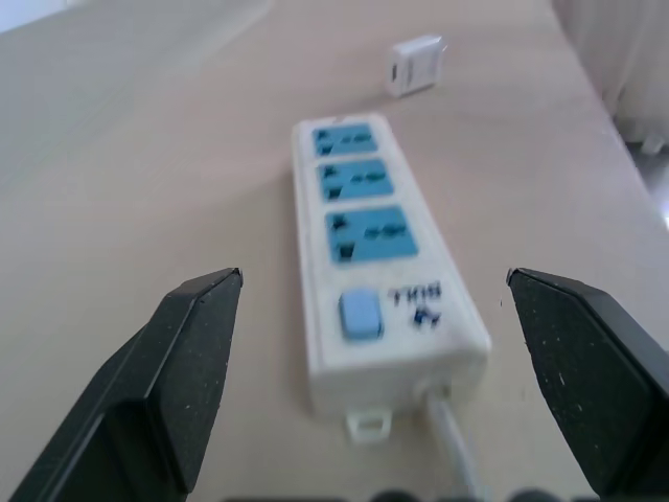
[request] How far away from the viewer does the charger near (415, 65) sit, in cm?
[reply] Approx. 29.6 cm
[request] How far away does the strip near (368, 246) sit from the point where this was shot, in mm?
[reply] Approx. 157 mm
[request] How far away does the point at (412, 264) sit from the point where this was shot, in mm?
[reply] Approx. 148 mm
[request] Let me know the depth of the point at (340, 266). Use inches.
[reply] Approx. 5.9 in
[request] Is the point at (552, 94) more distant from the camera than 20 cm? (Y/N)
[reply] Y
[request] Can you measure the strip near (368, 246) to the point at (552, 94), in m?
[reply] Approx. 0.245 m
